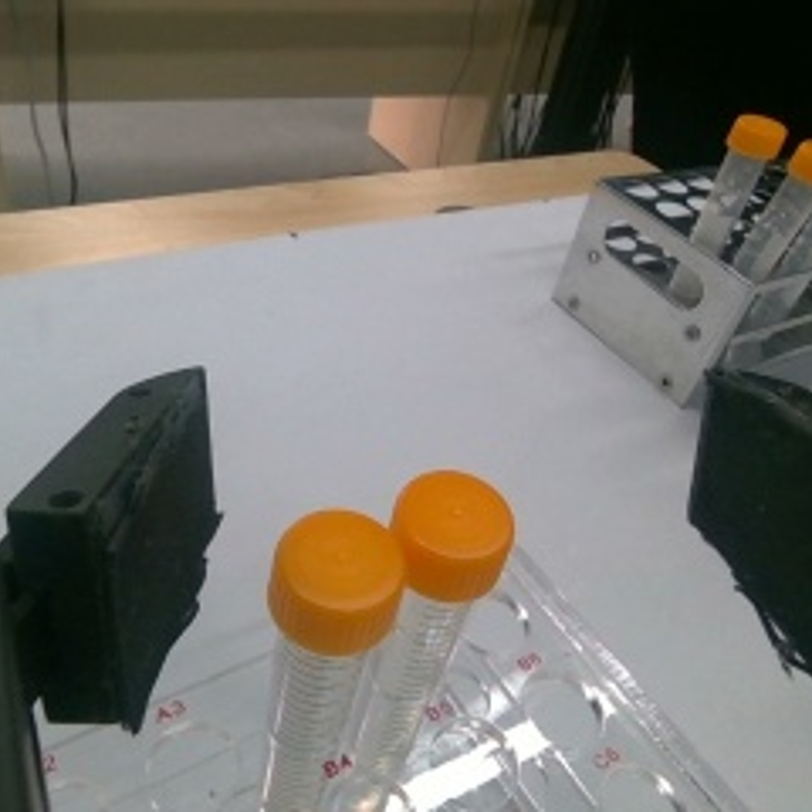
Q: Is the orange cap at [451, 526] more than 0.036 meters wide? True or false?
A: false
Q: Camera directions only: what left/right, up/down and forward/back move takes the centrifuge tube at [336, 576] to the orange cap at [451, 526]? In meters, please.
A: right: 0.018 / up: 0.006 / forward: 0.011
